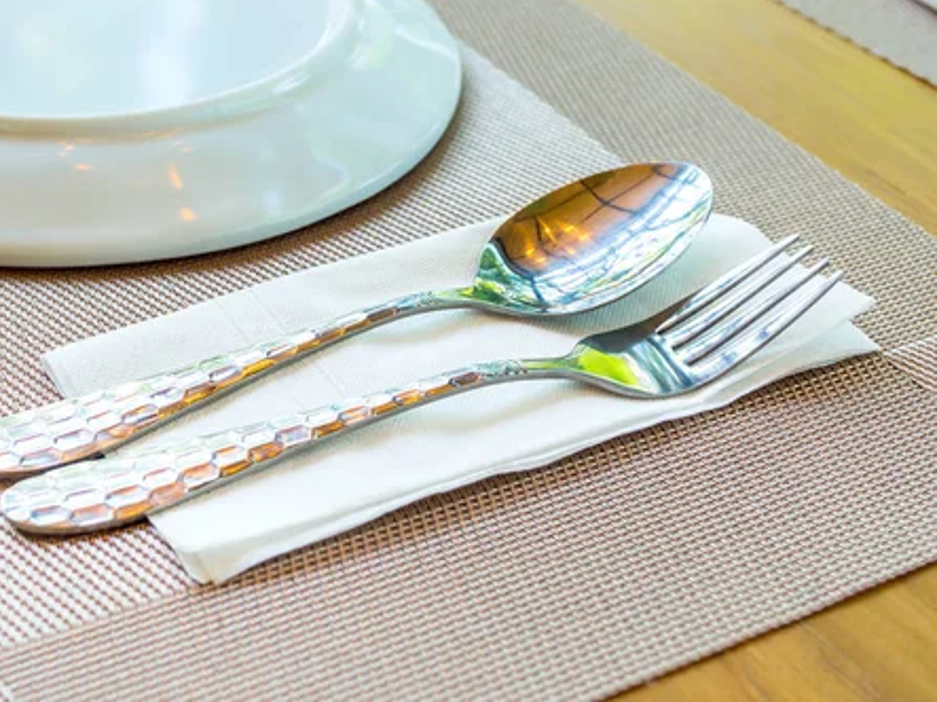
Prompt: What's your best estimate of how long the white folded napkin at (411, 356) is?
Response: About 18.1 centimetres.

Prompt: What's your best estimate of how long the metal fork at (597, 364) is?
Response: About 19.5 centimetres.

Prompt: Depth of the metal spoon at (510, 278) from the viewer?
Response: About 51.1 centimetres.

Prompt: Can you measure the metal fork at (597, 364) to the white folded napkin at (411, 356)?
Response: About 4.3 centimetres.

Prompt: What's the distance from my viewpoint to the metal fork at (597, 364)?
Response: About 48.0 centimetres.

